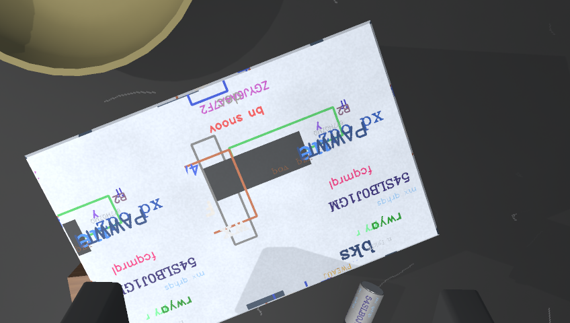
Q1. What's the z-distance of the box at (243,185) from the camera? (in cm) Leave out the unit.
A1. 14.0

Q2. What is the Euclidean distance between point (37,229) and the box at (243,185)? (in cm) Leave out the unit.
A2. 14.8

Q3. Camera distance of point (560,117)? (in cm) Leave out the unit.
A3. 24.0

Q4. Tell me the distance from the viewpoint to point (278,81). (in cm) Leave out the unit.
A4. 13.4

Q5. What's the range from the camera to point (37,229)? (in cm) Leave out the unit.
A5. 22.6

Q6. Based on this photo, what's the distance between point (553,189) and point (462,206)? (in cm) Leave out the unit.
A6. 5.5

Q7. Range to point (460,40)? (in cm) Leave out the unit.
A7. 22.7

